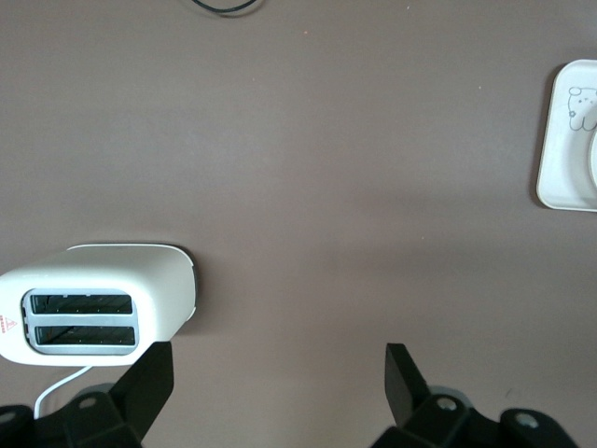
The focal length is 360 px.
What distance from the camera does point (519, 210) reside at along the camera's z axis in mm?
573

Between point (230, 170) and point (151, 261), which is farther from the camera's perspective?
point (230, 170)

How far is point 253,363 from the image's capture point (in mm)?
622

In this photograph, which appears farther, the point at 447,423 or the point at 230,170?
the point at 230,170

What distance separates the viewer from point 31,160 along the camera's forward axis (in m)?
0.576

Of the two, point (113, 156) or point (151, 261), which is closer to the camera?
point (151, 261)

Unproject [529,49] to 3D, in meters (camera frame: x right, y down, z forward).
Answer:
(0.341, -0.267, 0.536)

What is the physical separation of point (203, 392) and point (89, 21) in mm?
626

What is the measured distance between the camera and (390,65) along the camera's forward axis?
0.544 m

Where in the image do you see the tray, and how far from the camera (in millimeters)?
(560,122), 545 millimeters

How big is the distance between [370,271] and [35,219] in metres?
0.558

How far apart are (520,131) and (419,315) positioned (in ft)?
1.091

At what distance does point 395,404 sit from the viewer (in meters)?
0.137

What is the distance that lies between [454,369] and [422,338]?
3.20 inches

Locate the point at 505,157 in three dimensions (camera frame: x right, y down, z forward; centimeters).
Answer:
(31.8, -11.1, 56.1)

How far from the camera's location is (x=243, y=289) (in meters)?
0.602

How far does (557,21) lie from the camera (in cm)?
52.9

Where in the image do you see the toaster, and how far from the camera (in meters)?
(94, 303), 0.491 meters

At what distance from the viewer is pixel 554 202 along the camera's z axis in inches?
22.16
